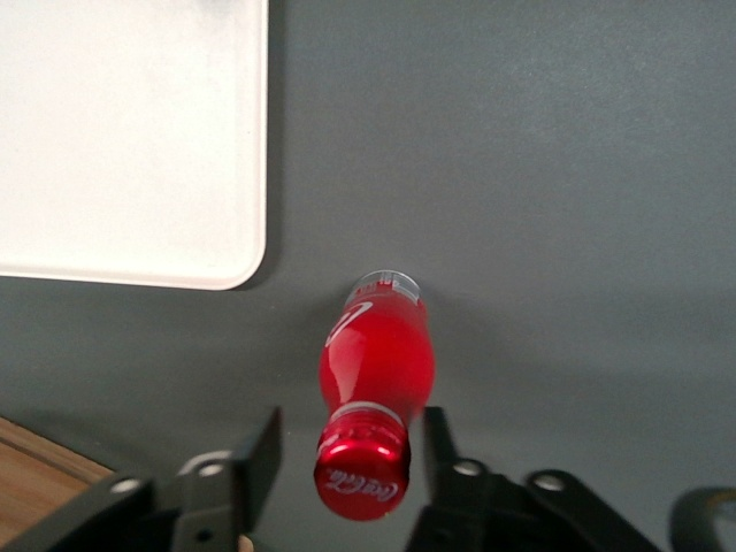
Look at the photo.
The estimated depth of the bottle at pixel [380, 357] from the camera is 17 cm.
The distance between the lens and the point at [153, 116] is 28 cm.
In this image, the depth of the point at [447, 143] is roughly 28 cm.
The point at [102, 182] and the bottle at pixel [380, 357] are 24 cm apart.
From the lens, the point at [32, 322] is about 31 cm away.
